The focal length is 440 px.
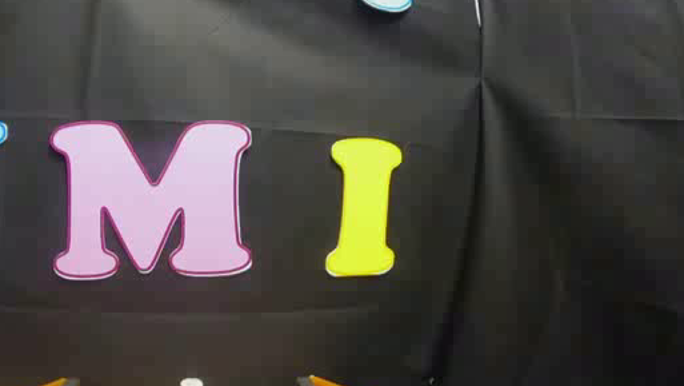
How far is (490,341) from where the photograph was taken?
0.982 meters

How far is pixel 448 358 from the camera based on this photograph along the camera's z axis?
1.039m

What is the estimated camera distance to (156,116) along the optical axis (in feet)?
2.450

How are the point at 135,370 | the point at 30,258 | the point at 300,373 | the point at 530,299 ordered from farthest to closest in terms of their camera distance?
the point at 530,299 > the point at 300,373 > the point at 135,370 > the point at 30,258

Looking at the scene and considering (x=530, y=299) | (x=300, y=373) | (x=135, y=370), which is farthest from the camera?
(x=530, y=299)

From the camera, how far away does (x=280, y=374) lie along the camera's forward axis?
32.73 inches

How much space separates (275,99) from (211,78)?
0.447 ft

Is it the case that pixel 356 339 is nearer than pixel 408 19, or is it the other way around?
pixel 356 339

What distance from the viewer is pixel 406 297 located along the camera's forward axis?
0.981 m

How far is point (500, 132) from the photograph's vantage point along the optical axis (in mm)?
1068

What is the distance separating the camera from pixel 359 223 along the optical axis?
923mm

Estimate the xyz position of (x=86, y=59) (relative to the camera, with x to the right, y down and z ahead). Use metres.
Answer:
(-0.464, -0.305, 0.693)

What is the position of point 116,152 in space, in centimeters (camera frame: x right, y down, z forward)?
(-39.8, -8.7, 70.6)

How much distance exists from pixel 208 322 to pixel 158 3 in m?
0.746

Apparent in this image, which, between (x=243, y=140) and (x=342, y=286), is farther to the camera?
(x=342, y=286)

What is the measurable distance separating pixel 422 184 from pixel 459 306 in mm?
363

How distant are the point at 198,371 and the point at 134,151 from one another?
1.660 feet

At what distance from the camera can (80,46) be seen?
0.689 m

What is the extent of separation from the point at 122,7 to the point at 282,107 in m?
0.406

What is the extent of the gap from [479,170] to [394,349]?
1.752 feet

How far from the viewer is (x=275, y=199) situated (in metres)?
0.839

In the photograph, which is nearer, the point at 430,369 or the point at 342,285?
the point at 342,285

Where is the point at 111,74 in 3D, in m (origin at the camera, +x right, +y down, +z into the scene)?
(-0.417, -0.267, 0.713)
